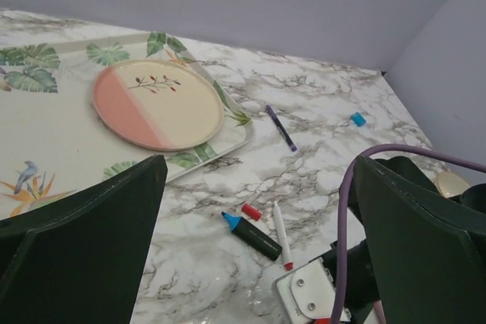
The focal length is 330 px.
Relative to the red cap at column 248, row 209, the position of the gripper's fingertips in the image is higher.
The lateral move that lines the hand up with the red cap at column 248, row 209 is 3.1 cm to the left.
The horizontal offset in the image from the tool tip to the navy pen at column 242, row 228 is 3.7 cm to the left.
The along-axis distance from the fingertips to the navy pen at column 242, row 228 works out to 10.2 cm.
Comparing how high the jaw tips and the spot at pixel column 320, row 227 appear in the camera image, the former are higher.
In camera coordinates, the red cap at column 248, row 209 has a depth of 49.1 cm.
